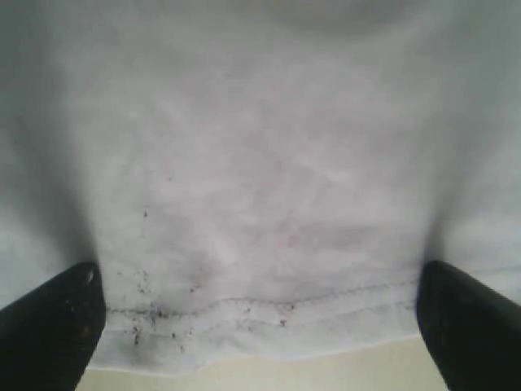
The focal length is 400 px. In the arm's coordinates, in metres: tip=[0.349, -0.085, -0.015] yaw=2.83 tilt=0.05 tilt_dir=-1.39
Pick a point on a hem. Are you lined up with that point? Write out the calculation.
Hem: pixel (260, 322)
Going straight down, the gripper lands at: (264, 284)
Offset right in the picture ≈ -0.001 m
Offset up in the picture ≈ -0.013 m
Picture right, in the arm's axes = (cos(yaw), sin(yaw)) = (cos(2.83), sin(2.83)) = (-0.952, 0.307)
Picture up, in the arm's axes = (-sin(yaw), cos(yaw)) = (-0.307, -0.952)
Move = offset right · picture right + offset up · picture up = -0.001 · (-0.952, 0.307) + (-0.013) · (-0.307, -0.952) = (0.005, 0.012) m
Target = tip + move = (0.349, -0.085) + (0.005, 0.012) = (0.354, -0.073) m
Distance to move = √(0.005² + 0.012²) = 0.013 m
Lined up (within 0.02 m)? 0.013 < 0.02, so yes
